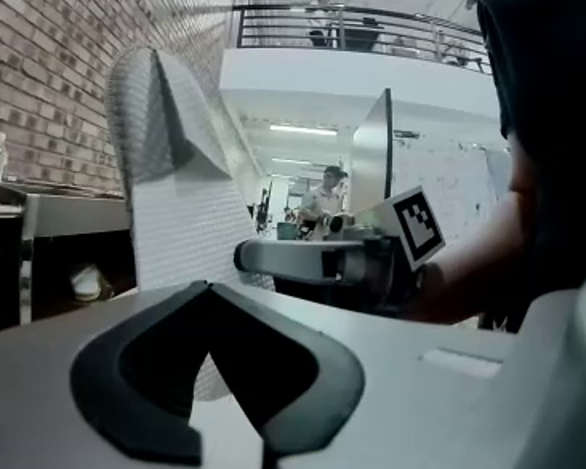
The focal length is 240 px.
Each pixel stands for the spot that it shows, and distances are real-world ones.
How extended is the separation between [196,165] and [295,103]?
128.03 inches

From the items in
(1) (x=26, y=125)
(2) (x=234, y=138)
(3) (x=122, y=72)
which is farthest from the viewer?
(2) (x=234, y=138)

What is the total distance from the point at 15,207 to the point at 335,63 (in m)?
3.24

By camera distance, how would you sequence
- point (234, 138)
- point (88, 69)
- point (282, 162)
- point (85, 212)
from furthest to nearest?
1. point (282, 162)
2. point (234, 138)
3. point (88, 69)
4. point (85, 212)

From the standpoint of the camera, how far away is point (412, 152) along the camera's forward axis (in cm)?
212.5

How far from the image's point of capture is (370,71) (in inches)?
102.33

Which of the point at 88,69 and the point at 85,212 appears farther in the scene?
the point at 88,69

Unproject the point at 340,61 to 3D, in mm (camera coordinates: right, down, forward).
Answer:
(710, -2004, 2555)

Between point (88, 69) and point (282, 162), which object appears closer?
point (88, 69)

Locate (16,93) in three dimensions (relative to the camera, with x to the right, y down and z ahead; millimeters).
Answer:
(-838, -400, 335)

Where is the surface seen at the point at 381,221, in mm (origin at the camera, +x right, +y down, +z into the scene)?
(80, -10, 230)

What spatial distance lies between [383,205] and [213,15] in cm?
292.4

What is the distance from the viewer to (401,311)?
23.0 cm

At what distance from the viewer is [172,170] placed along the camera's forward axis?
156 millimetres

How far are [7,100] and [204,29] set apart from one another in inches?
82.79

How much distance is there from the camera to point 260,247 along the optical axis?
198mm

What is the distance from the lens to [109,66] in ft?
2.36

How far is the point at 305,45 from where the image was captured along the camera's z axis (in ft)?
9.05

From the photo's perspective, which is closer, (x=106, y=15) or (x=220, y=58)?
(x=106, y=15)

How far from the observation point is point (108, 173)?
94.1 centimetres

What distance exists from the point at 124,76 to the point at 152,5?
1.59 m

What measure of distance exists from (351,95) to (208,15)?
1851mm

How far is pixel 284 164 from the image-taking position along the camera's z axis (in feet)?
18.11
